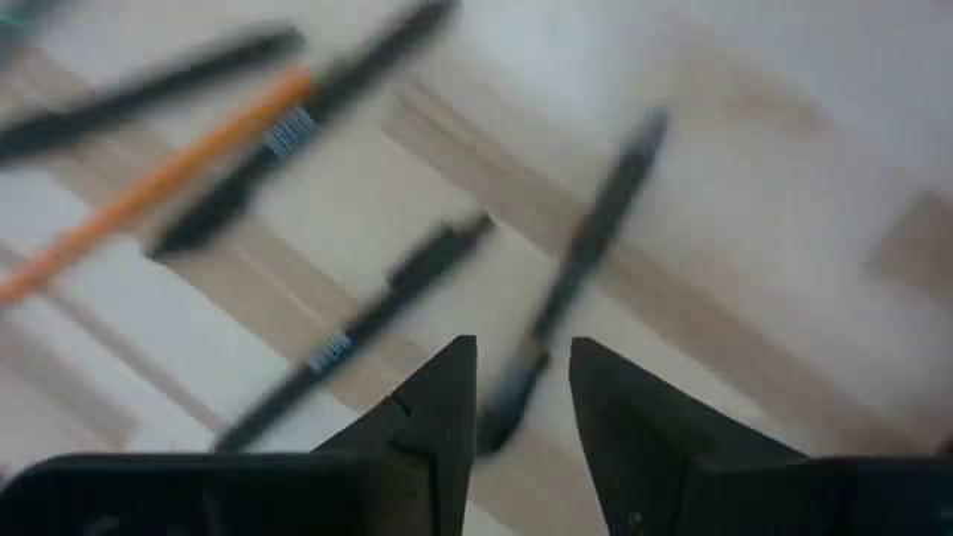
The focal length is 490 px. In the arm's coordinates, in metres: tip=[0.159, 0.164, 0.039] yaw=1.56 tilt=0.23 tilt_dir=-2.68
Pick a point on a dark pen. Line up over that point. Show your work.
Dark pen: at (504, 407)
Where the gripper would land: (529, 298)
Error right in the picture ≈ -0.009 m
Error up in the picture ≈ -0.040 m
Picture right, in the arm's axes = (cos(yaw), sin(yaw)) = (cos(1.56), sin(1.56)) = (0.011, 1.000)
Picture up, in the arm's axes = (-sin(yaw), cos(yaw)) = (-1.000, 0.011)
Move = error right × picture right + error up × picture up = -0.009 × (0.011, 1.000) + (-0.040) × (-1.000, 0.011) = (0.040, -0.009) m
Target = tip + move = (0.159, 0.164) + (0.040, -0.009) = (0.199, 0.155) m
Length of the move = √(0.040² + (-0.009)²) = 0.041 m
Lined up before the move (within 0.02 m)? 0.041 ≥ 0.02, so no
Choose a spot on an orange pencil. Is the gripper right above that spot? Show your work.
Orange pencil: at (246, 125)
Where the gripper would land: (529, 298)
Error right in the picture ≈ -0.103 m
Error up in the picture ≈ 0.060 m
Picture right, in the arm's axes = (cos(yaw), sin(yaw)) = (cos(1.56), sin(1.56)) = (0.011, 1.000)
Picture up, in the arm's axes = (-sin(yaw), cos(yaw)) = (-1.000, 0.011)
Move = error right × picture right + error up × picture up = -0.103 × (0.011, 1.000) + 0.060 × (-1.000, 0.011) = (-0.061, -0.102) m
Target = tip + move = (0.159, 0.164) + (-0.061, -0.102) = (0.098, 0.062) m
Length of the move = √((-0.061)² + (-0.102)²) = 0.119 m
Lined up (within 0.02 m)? 0.119 ≥ 0.02, so no
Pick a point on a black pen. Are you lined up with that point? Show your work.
Black pen: at (352, 76)
Where the gripper would land: (529, 298)
Error right in the picture ≈ -0.064 m
Error up in the picture ≈ 0.076 m
Picture right, in the arm's axes = (cos(yaw), sin(yaw)) = (cos(1.56), sin(1.56)) = (0.011, 1.000)
Picture up, in the arm's axes = (-sin(yaw), cos(yaw)) = (-1.000, 0.011)
Move = error right × picture right + error up × picture up = -0.064 × (0.011, 1.000) + 0.076 × (-1.000, 0.011) = (-0.077, -0.063) m
Target = tip + move = (0.159, 0.164) + (-0.077, -0.063) = (0.082, 0.101) m
Length of the move = √((-0.077)² + (-0.063)²) = 0.099 m
Lined up (within 0.02 m)? 0.099 ≥ 0.02, so no
